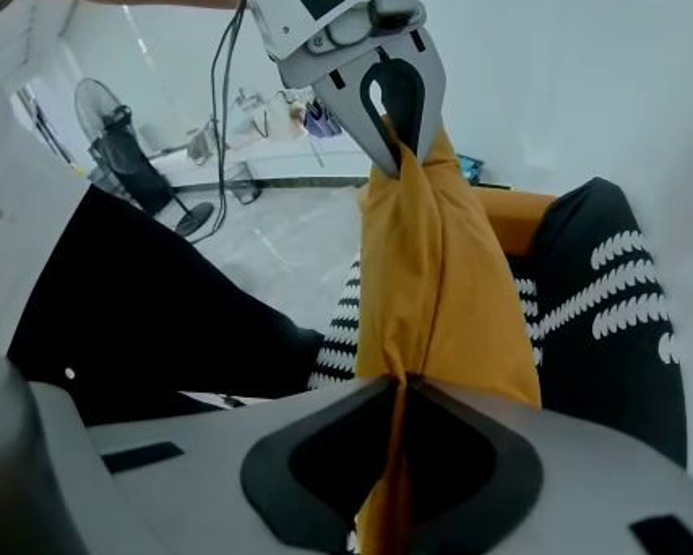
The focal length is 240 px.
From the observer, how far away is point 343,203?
58.40 inches

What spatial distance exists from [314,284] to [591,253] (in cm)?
110.6

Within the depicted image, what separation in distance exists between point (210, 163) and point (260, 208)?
669mm

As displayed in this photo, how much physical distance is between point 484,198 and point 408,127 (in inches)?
19.08

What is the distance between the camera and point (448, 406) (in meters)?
0.077

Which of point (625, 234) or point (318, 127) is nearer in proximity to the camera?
point (625, 234)

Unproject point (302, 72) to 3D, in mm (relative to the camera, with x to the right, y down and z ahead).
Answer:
(-33, -122, 122)

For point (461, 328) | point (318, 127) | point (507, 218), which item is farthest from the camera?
point (318, 127)

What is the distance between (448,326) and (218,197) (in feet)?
7.955

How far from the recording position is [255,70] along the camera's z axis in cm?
124.3

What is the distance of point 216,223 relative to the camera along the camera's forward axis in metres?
1.856

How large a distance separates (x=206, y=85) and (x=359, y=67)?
6.764ft

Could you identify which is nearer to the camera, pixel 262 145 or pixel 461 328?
pixel 461 328

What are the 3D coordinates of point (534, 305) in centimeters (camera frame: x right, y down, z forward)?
(47.1, 8.4, 50.3)

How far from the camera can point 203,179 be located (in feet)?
6.957

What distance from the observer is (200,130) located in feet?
5.420

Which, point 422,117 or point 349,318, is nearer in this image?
point 422,117

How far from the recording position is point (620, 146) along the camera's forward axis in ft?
1.030

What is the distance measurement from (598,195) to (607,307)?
0.259 metres

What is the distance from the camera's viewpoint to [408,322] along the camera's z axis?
4.73 inches

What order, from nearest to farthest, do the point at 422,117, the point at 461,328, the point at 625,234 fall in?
the point at 461,328
the point at 422,117
the point at 625,234

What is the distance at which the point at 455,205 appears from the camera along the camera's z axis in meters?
0.144

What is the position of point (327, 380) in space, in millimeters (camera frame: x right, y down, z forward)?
(-53, 254, 598)
